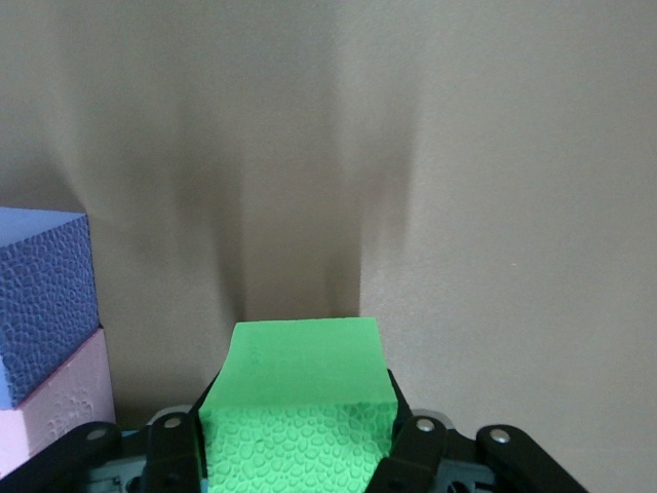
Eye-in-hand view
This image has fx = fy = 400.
Looking through the camera, the purple-blue block at column 41, row 298 is about six inches away.
Between the green block at column 298, row 401 and the purple-blue block at column 41, row 298, the distance is five inches.
In the real scene, the pink block at column 51, row 401 and point column 569, row 387 are separated by ten inches, point to point.
The estimated depth of the green block at column 298, row 401 from the camera is five inches.
From the camera's viewpoint, the closer of the pink block at column 51, row 401 and point column 504, row 289 is the pink block at column 51, row 401.
The vector from point column 542, row 420 to point column 500, row 202 has a length of five inches.
The depth of point column 575, row 331 minus the depth of point column 119, row 201 comes out to one inch.
